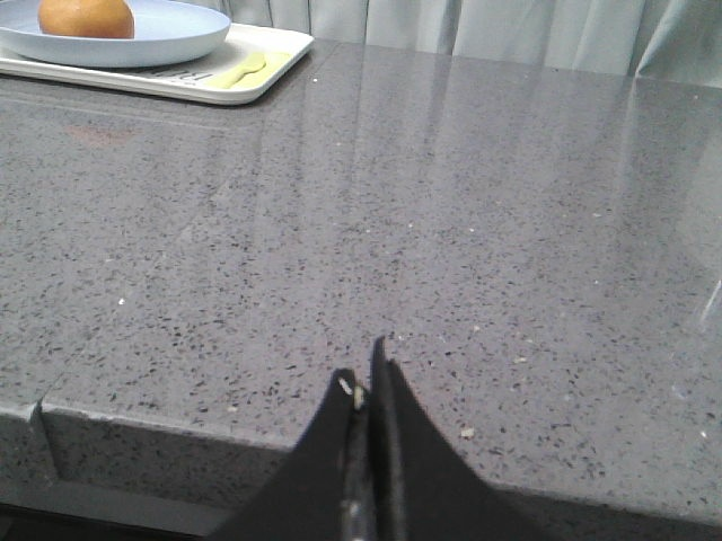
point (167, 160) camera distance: 0.349 meters.
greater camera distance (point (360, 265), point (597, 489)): Point (360, 265).
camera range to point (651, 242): 0.318 meters.
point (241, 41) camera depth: 0.641 meters.
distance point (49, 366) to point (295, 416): 0.088 meters.
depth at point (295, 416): 0.186 meters.
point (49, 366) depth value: 0.195 meters.
